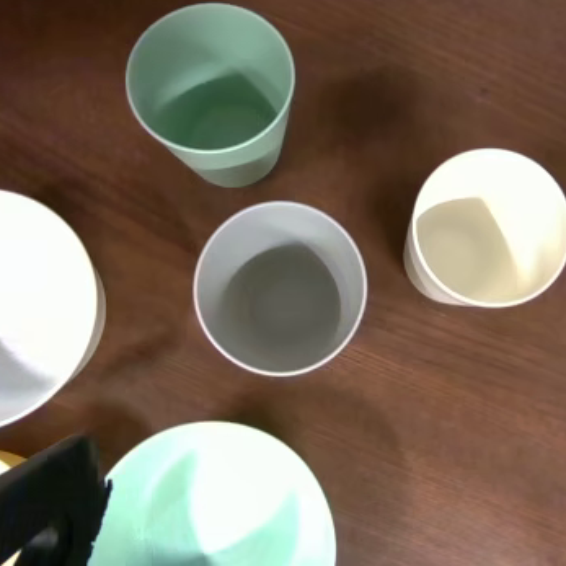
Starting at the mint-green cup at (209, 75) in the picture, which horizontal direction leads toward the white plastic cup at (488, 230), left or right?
right
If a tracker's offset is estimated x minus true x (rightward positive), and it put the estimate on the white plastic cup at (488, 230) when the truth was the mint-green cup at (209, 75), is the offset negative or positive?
positive
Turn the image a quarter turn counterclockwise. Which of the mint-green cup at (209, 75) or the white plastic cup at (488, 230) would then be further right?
the white plastic cup
